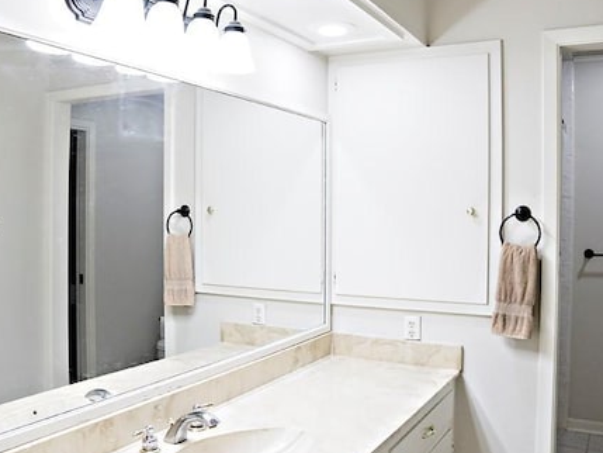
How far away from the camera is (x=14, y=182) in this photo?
1368 mm

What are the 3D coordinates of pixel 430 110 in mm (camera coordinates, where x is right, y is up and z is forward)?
(531, 477, 2554)

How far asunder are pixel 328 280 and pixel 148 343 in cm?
111

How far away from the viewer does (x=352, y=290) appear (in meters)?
2.73

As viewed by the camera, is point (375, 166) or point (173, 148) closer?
point (173, 148)

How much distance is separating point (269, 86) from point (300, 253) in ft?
2.34

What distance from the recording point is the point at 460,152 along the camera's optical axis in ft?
8.23

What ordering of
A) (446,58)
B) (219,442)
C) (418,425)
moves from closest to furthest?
(219,442) < (418,425) < (446,58)

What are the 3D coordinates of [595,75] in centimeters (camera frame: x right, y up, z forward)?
(189, 97, 400)

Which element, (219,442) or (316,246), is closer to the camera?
(219,442)

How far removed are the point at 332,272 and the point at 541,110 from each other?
1.08 metres

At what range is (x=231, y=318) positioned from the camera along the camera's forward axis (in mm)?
2190

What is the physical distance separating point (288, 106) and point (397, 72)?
50 centimetres

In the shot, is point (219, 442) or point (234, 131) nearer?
point (219, 442)

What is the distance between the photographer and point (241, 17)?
6.84ft

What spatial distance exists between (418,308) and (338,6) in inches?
50.0

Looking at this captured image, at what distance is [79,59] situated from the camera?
4.89ft

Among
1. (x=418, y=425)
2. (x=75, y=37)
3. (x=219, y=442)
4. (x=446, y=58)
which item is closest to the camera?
(x=75, y=37)

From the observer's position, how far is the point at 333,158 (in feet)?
9.01

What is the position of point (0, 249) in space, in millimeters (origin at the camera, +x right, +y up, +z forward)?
(-653, -50, 1350)

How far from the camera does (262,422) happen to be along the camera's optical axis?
73.7 inches

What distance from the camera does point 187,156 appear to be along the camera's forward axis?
2006 millimetres

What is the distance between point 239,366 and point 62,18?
48.7 inches
